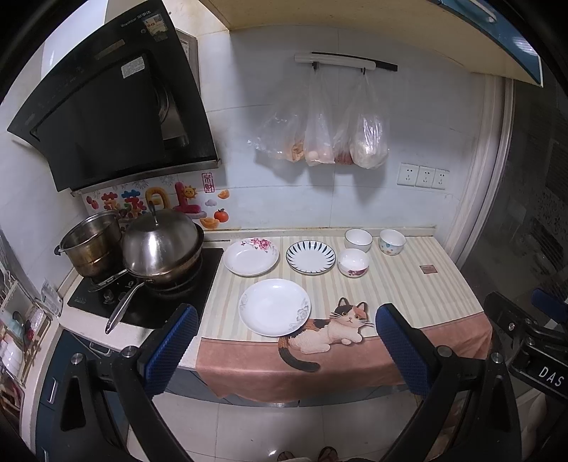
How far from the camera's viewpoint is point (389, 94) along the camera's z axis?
1.882 ft

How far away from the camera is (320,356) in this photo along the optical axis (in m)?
0.513

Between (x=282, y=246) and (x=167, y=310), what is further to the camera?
(x=282, y=246)

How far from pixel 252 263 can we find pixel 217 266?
0.442 feet

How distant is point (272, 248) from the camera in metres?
0.876

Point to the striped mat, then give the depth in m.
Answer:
(408, 284), 0.698 m

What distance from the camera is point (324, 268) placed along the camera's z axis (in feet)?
2.536

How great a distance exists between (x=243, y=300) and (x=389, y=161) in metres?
0.724

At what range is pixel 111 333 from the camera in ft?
1.691

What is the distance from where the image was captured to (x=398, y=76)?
1.716ft

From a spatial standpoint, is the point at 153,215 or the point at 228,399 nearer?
the point at 153,215

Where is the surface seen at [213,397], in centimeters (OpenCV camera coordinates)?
(-36.0, 77.8, 84.2)

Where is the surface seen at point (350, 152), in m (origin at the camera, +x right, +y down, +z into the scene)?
(0.211, -0.293, 0.662)

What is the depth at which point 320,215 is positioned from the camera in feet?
2.882

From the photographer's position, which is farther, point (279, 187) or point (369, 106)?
point (279, 187)

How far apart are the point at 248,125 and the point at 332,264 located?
0.575 meters

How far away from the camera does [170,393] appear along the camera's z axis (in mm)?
974

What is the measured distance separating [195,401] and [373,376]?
108.1 cm
